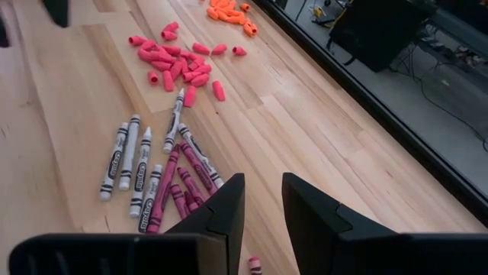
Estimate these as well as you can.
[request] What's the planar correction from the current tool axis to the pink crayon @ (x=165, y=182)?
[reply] 79 mm to the left, then 57 mm down
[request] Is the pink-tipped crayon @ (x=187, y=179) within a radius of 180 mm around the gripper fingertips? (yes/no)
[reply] yes
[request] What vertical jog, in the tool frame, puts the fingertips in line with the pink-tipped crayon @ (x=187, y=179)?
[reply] 59 mm down
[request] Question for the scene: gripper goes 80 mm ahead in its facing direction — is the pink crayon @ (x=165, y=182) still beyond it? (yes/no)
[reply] yes
